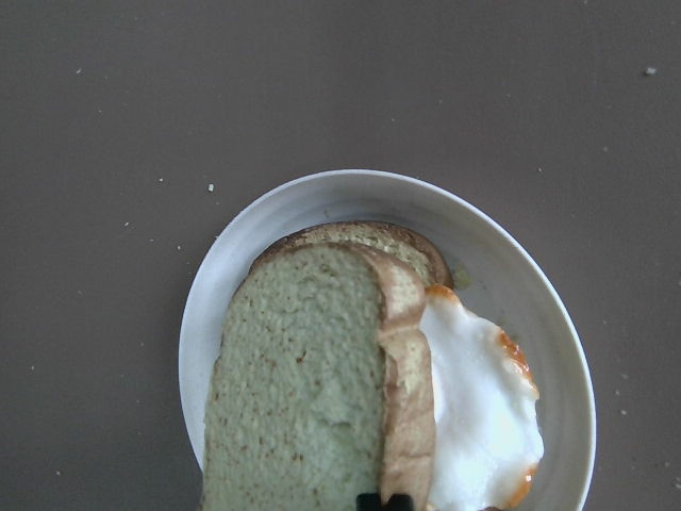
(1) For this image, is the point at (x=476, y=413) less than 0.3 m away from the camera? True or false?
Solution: true
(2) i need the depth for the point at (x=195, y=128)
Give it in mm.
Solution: 291
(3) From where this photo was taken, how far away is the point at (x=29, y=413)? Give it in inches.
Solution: 15.1
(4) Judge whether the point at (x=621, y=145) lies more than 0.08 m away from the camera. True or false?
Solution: true
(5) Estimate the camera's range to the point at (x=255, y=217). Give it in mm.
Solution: 243
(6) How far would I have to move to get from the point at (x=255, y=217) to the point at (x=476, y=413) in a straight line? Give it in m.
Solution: 0.134
